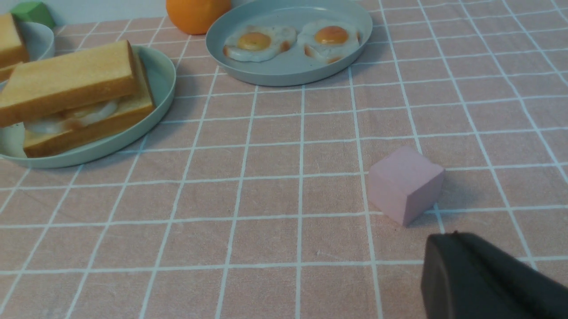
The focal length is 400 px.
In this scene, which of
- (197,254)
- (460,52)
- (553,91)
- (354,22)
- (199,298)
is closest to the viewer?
(199,298)

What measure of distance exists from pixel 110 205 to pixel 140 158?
53 mm

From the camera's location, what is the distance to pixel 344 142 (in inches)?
13.62

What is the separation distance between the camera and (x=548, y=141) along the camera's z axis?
32.2 centimetres

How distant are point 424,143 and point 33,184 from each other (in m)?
0.33

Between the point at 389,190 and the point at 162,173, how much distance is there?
189 mm

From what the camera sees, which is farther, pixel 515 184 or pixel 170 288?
pixel 515 184

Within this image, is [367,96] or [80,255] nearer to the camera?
[80,255]

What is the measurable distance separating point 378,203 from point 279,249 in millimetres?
77

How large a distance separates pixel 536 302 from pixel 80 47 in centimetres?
57.6

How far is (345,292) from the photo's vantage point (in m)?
0.25

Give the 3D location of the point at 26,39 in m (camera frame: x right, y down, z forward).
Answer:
(-0.341, -0.164, 0.517)

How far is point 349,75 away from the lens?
1.371ft

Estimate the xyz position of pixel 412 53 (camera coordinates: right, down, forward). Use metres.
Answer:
(0.130, -0.123, 0.437)

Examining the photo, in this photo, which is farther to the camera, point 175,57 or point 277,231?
point 175,57

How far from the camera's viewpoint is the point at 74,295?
0.872 ft

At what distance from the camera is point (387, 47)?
45.1 centimetres

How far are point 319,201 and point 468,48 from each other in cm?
26.1

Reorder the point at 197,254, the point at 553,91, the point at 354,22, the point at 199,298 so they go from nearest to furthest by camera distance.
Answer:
the point at 199,298 → the point at 197,254 → the point at 553,91 → the point at 354,22

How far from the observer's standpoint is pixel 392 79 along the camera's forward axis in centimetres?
40.5

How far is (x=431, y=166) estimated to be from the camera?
26.5cm

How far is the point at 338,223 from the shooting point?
0.937ft

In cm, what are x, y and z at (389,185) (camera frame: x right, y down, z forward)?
(6.3, 1.2, 26.0)
